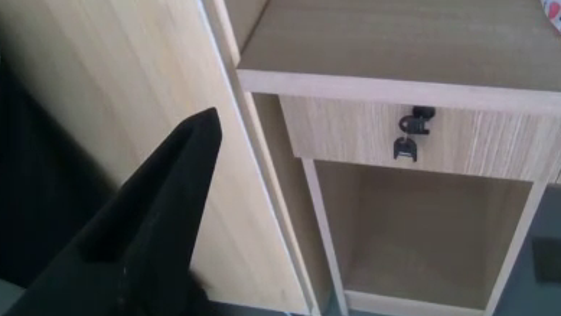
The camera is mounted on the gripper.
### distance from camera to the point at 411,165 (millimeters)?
499 mm

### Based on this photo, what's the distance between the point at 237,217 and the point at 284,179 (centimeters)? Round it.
10 cm

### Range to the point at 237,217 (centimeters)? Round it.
66 cm

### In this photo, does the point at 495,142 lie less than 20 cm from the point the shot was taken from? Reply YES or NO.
NO

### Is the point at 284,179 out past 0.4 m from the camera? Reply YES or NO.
YES

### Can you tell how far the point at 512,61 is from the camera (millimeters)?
394 mm

